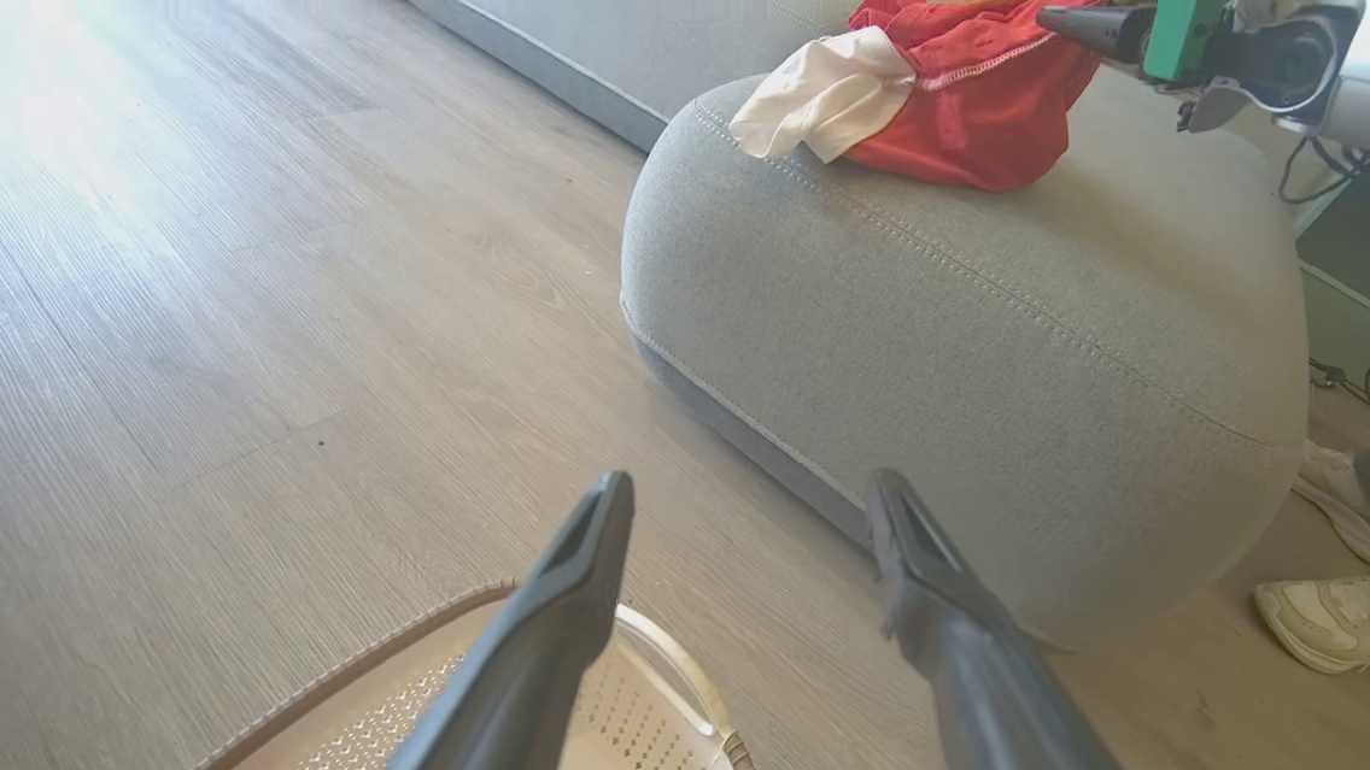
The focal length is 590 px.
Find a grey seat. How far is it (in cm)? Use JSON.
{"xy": [965, 338], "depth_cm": 41.3}
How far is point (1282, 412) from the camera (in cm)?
38.0
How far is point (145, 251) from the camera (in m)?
0.65
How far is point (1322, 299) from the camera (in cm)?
129.6
